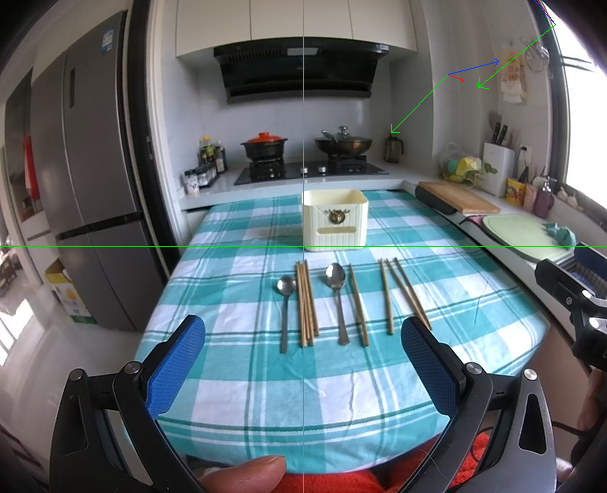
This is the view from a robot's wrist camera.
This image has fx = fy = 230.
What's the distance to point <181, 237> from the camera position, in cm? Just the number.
95.1

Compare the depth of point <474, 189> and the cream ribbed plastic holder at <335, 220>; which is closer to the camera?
cream ribbed plastic holder at <335, 220>

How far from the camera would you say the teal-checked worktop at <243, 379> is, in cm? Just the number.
30.0

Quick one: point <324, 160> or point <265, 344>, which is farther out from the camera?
point <324, 160>

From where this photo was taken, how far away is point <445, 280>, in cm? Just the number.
46.0

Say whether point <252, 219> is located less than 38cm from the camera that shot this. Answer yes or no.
no

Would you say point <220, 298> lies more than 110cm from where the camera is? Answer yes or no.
no

